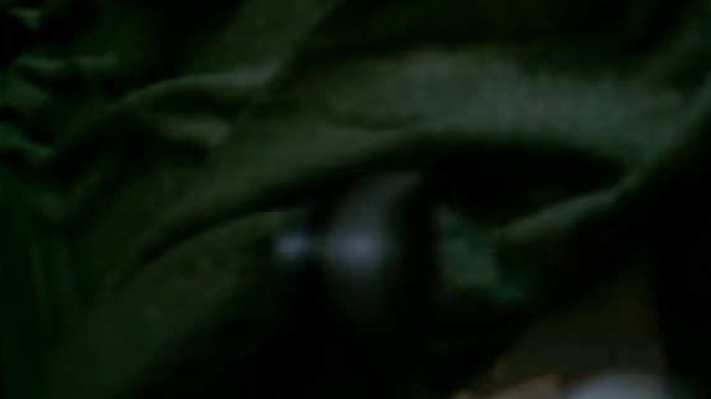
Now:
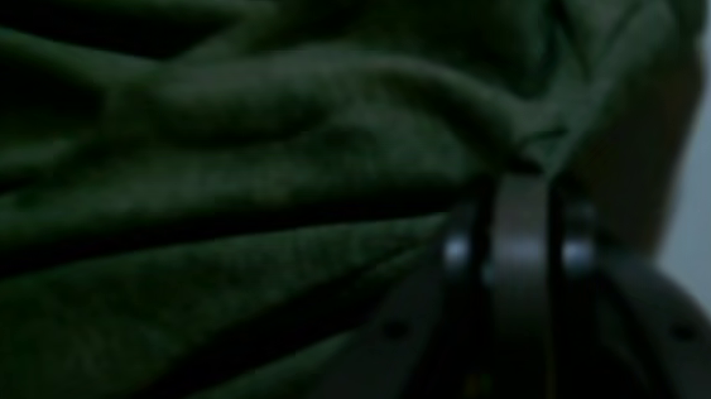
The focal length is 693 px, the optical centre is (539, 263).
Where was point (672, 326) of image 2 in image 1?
on the gripper
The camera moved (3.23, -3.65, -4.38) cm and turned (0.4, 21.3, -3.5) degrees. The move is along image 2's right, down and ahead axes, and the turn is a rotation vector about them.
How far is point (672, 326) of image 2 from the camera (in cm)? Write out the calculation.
In image 1: it moves with the camera, so can't triangulate
Depth ≈ 8.2 cm
